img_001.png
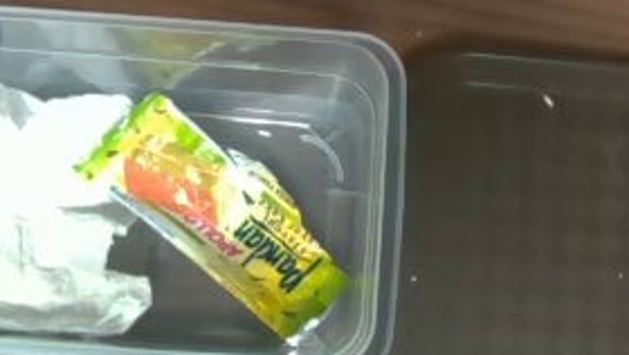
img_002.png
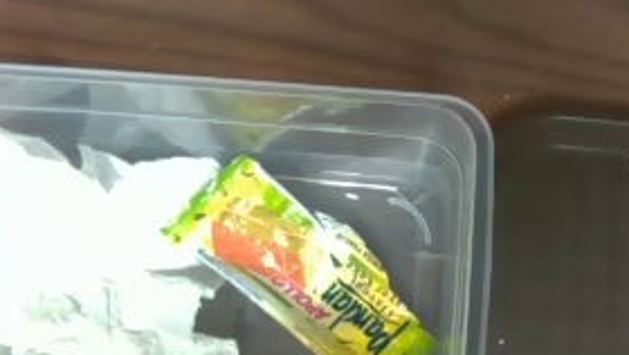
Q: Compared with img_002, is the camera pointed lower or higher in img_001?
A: lower
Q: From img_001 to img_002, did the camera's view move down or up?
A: up
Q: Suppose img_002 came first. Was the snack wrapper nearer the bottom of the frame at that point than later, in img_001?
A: yes
